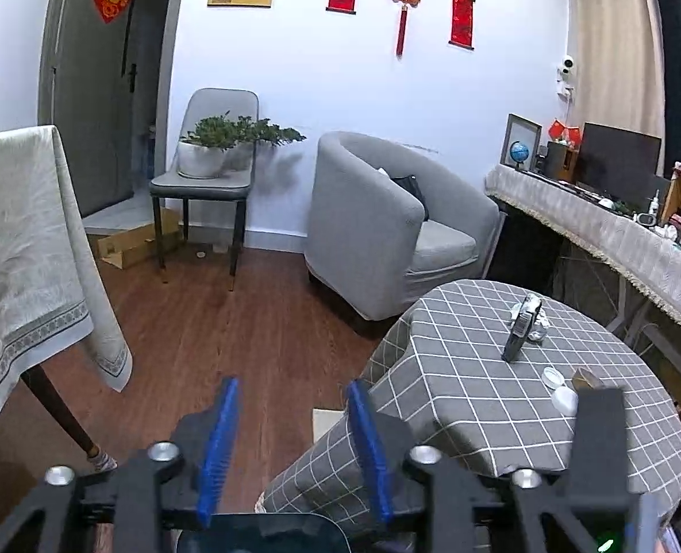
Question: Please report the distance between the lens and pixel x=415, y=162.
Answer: 1.62 m

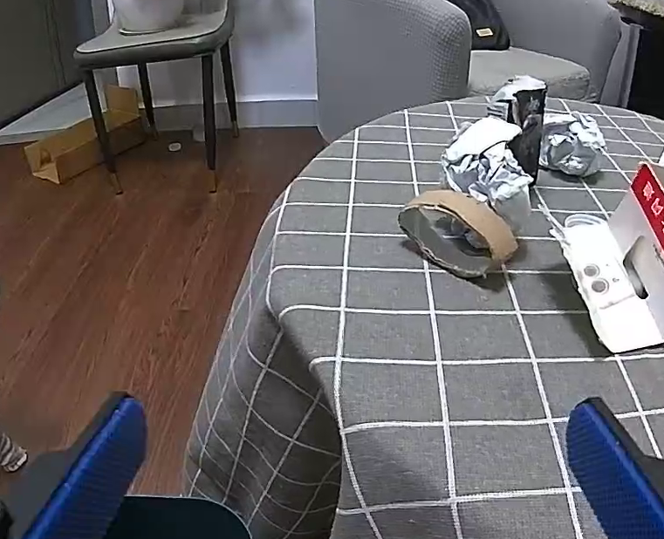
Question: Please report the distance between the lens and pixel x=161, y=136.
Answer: 1.78 m

